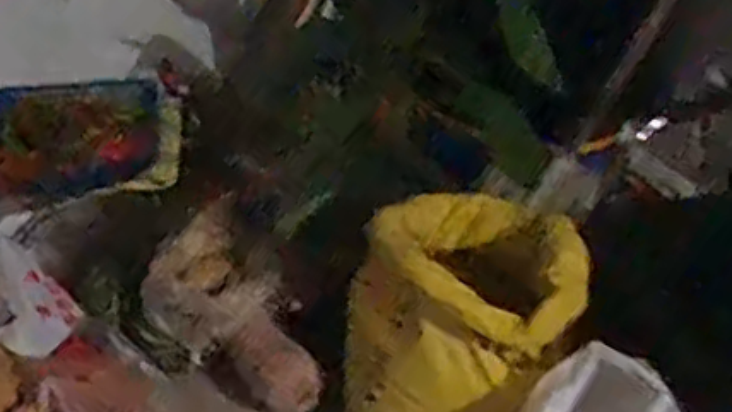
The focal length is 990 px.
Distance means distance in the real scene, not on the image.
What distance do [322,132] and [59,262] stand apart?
0.511 meters

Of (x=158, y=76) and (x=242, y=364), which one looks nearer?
(x=242, y=364)

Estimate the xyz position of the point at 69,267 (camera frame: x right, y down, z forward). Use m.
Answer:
(-0.515, 0.107, 1.707)

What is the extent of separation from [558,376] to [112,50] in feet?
3.396

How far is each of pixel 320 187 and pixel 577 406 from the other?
53.7cm

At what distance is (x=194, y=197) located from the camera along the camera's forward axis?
175.4 cm

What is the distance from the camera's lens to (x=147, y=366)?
1.706 meters

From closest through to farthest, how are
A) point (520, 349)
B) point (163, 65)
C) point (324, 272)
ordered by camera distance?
point (520, 349)
point (324, 272)
point (163, 65)

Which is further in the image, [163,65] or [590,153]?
[163,65]

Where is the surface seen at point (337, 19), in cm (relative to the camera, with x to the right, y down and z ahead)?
(-4.9, -32.1, 171.4)

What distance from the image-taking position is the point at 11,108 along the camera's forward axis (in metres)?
1.680

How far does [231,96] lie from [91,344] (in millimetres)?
563

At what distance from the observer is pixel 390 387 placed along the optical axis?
1.531 meters

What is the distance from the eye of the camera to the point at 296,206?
1680mm

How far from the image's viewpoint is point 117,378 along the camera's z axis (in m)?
1.698

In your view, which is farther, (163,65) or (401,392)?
(163,65)

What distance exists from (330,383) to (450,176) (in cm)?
39.5

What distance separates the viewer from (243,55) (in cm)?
191.0

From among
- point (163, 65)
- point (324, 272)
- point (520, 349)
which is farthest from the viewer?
point (163, 65)

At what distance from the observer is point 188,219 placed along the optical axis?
1.750 meters

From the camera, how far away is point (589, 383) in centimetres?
146.2

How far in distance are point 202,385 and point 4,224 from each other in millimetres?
435

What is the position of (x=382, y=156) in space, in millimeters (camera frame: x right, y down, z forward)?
(28, -85, 1701)
